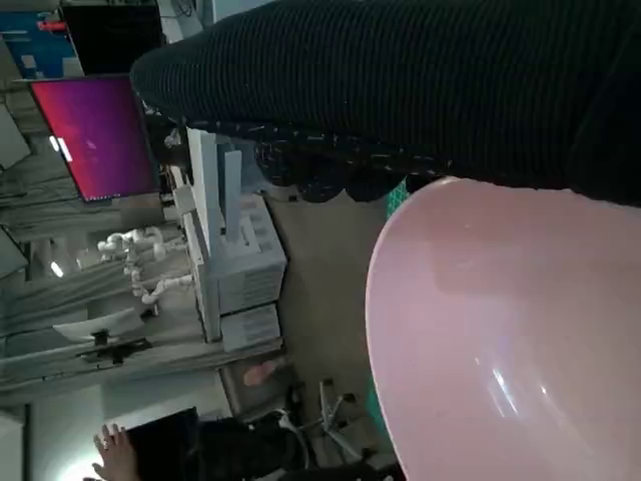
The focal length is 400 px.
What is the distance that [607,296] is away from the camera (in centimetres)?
14.6

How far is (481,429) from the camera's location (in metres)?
0.192

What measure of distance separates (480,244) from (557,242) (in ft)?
0.094

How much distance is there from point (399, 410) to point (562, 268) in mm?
104

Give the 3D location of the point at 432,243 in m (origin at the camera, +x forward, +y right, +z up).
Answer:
(0.174, 0.049, -0.002)

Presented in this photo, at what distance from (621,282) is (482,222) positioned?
0.050m

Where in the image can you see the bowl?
(511, 341)

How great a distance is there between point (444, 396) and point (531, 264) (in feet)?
0.269

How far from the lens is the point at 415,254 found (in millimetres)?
179

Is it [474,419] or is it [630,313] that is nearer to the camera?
[630,313]

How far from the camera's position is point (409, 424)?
20.0cm

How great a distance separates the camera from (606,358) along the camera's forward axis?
15.5cm

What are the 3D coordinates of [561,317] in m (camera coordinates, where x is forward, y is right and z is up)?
(0.167, 0.101, -0.033)

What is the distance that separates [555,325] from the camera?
171 mm

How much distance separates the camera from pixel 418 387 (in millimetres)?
203

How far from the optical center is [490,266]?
17.5 centimetres
